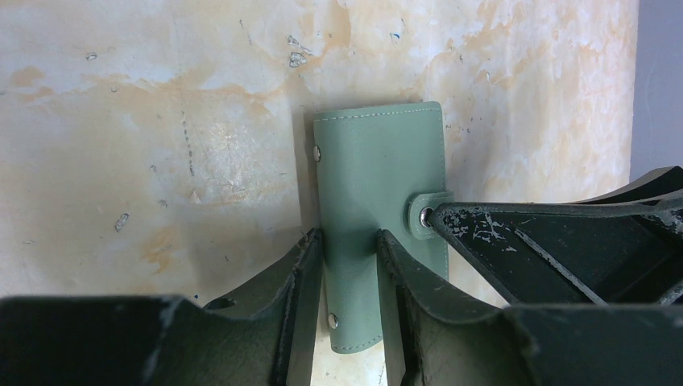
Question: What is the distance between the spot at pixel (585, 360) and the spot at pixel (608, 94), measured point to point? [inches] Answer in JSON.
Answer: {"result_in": 17.1}

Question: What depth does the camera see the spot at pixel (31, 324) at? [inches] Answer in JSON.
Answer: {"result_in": 1.2}

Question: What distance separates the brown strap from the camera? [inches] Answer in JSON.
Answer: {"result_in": null}

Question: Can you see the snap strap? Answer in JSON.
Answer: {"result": true}

